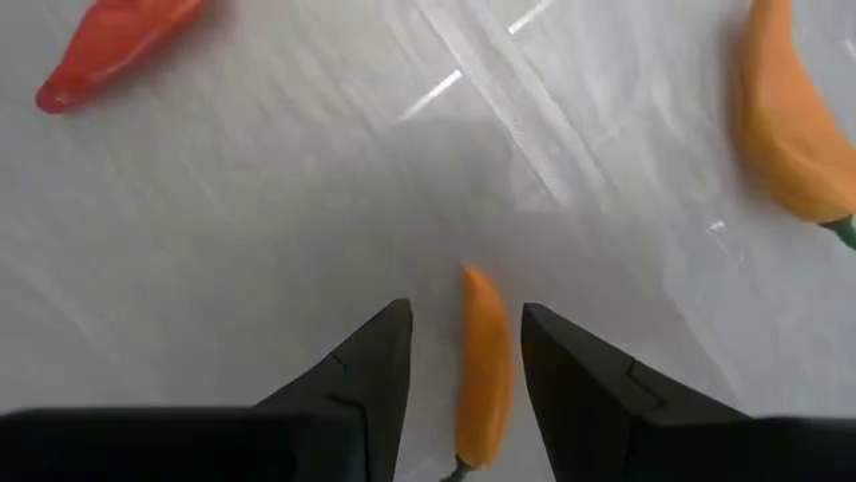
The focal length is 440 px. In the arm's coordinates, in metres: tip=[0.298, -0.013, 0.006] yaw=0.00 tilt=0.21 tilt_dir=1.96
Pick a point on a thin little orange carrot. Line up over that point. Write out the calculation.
Thin little orange carrot: pixel (482, 364)
Where the gripper would land: (470, 312)
Gap right in the picture ≈ 0.004 m
Gap up in the picture ≈ -0.014 m
Picture right, in the arm's axes = (cos(yaw), sin(yaw)) = (cos(0.00), sin(0.00)) = (1.000, 0.000)
Picture up, in the arm's axes = (-sin(yaw), cos(yaw)) = (0.000, 1.000)
Move = gap right · picture right + gap up · picture up = 0.004 · (1.000, 0.000) + (-0.014) · (0.000, 1.000) = (0.004, -0.014) m
New position = tip + move = (0.298, -0.013) + (0.004, -0.014) = (0.302, -0.027) m
Distance to move = √(0.004² + (-0.014)²) = 0.015 m
Lined up to begin with (within 0.02 m)? 0.015 < 0.02, so yes
